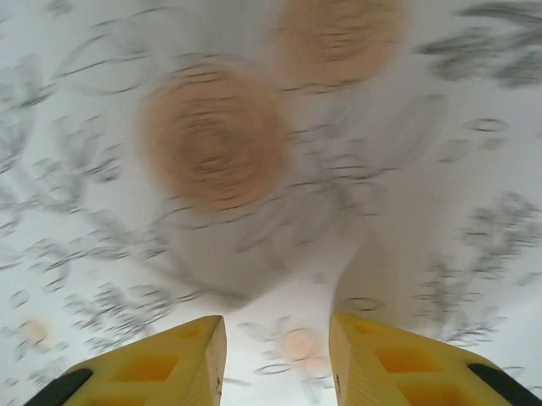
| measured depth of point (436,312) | 0.092 meters |
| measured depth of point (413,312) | 0.093 meters |
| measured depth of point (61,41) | 0.085 meters |
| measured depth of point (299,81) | 0.080 meters |
